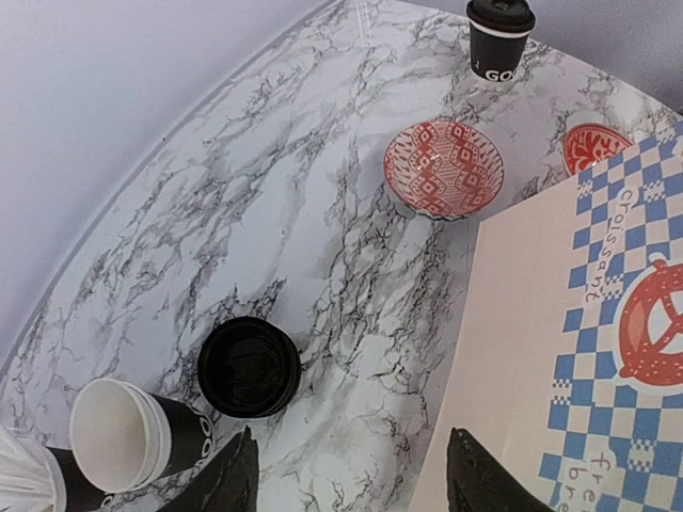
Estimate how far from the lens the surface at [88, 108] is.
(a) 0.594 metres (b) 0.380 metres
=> b
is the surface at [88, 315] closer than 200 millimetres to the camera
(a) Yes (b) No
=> b
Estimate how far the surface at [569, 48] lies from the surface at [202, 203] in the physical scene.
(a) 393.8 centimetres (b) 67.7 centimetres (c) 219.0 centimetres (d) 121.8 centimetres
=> b
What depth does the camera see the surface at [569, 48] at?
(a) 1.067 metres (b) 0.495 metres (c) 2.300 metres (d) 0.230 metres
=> b
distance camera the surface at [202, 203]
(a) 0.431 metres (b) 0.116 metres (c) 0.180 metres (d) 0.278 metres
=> a
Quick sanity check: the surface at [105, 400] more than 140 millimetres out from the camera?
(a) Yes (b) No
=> a
